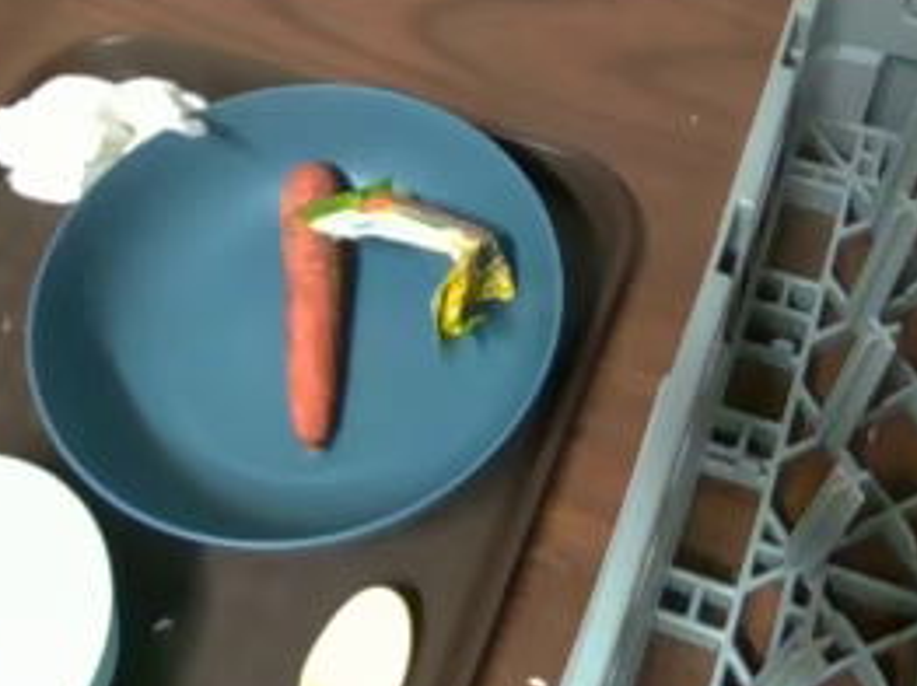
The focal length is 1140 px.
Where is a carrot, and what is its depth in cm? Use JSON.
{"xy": [313, 180], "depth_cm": 48.1}
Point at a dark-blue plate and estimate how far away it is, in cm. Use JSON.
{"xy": [159, 302], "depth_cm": 47.2}
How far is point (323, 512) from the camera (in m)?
0.421
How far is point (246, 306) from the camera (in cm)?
47.9
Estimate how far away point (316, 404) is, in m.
0.437
